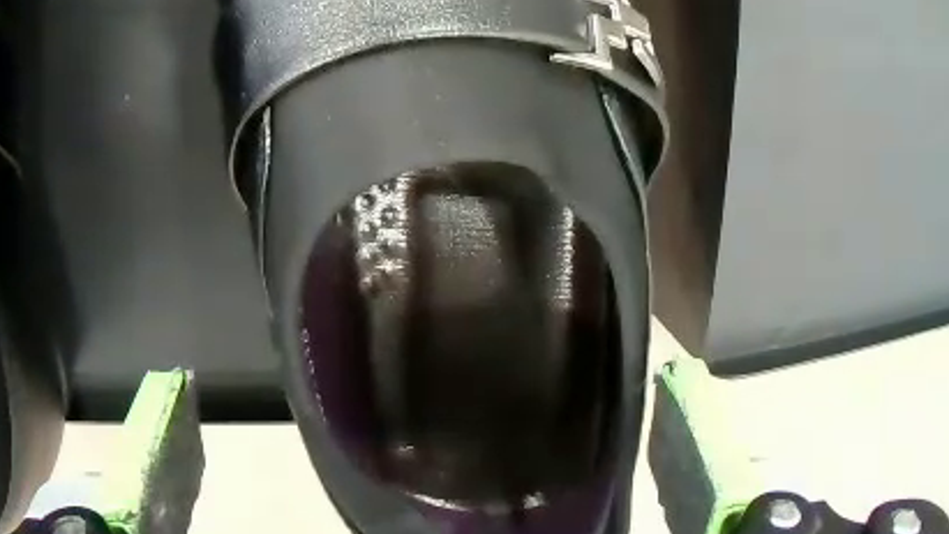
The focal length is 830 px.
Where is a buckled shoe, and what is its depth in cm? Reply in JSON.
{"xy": [423, 56], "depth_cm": 11.6}
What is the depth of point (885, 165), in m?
0.241
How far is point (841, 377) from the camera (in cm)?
32.9
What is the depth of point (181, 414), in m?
0.127
